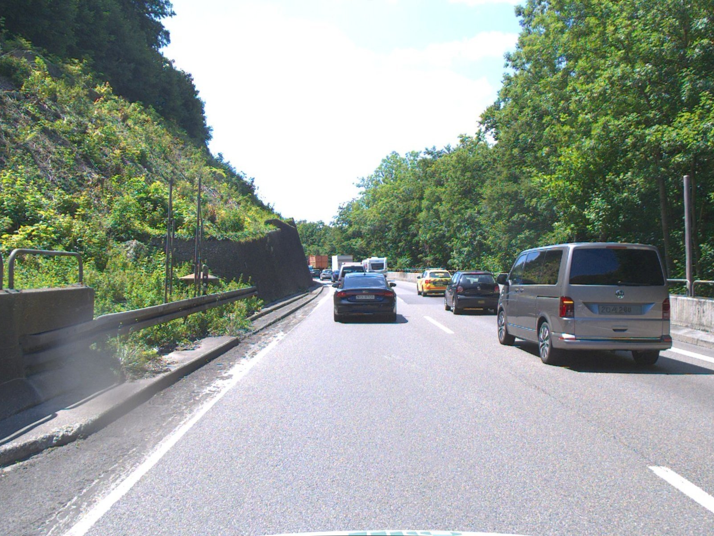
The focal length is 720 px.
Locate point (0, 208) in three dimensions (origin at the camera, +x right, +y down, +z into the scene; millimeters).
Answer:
(-9179, -1452, 18667)

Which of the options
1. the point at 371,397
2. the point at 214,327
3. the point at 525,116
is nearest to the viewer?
the point at 371,397

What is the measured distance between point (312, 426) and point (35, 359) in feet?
9.94

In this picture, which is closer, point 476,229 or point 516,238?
point 516,238

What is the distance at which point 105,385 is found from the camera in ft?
27.7

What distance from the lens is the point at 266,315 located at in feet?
76.1

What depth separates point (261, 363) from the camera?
12033 millimetres

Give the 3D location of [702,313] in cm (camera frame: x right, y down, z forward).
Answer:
(793, 100, 1644)

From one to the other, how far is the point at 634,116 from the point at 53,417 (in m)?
25.1

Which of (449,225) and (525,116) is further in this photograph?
(449,225)

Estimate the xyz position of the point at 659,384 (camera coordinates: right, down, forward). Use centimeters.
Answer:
(418, 154, 990)

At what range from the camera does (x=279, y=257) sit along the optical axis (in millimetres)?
39228

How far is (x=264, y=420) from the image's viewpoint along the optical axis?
24.5 ft

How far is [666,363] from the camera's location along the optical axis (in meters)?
11.3

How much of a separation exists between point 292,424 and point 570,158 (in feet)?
92.9

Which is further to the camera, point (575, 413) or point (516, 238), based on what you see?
point (516, 238)

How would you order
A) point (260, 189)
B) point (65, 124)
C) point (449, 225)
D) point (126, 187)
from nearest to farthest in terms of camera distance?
point (126, 187) < point (65, 124) < point (260, 189) < point (449, 225)

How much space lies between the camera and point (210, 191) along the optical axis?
4720 cm

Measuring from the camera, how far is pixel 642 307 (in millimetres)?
10710

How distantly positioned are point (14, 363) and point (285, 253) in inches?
1442

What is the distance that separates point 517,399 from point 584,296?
271 cm

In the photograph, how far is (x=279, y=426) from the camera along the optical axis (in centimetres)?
721

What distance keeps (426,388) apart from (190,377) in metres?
3.32
